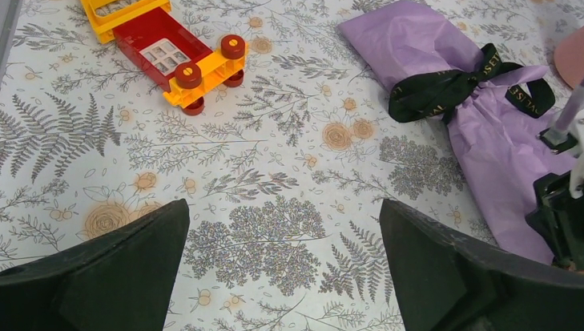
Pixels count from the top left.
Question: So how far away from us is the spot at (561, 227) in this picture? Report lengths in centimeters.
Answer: 32.1

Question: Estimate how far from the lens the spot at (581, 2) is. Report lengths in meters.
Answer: 0.727

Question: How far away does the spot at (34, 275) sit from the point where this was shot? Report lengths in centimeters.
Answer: 6.7

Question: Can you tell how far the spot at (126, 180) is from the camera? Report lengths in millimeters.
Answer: 356

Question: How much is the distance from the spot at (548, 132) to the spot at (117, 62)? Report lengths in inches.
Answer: 17.7

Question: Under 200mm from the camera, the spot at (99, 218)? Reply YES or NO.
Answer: NO.

